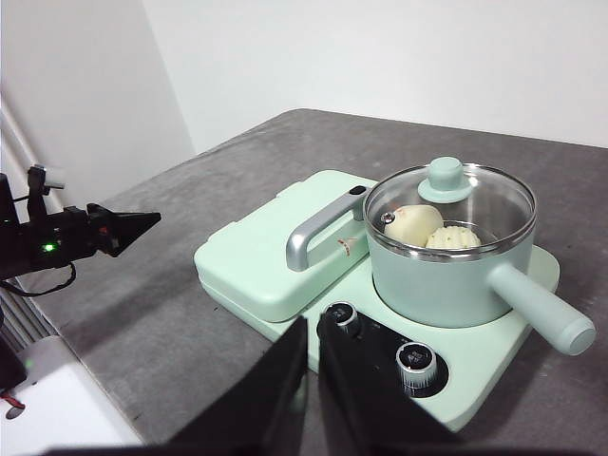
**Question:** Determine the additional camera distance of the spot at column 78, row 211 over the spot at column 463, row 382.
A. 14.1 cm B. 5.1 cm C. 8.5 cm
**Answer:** A.

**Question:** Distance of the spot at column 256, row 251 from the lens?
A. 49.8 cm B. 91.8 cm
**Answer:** A.

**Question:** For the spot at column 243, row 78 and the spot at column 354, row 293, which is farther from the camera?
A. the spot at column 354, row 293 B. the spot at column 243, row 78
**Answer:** B.

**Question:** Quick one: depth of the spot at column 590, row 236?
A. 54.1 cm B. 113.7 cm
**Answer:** A.

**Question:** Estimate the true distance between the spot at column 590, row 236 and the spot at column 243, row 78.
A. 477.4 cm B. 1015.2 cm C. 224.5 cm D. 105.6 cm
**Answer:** D.

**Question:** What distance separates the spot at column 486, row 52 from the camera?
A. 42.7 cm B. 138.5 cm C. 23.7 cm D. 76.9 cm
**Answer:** D.

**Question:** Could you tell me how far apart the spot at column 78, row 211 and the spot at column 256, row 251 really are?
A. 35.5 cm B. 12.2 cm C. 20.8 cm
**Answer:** C.

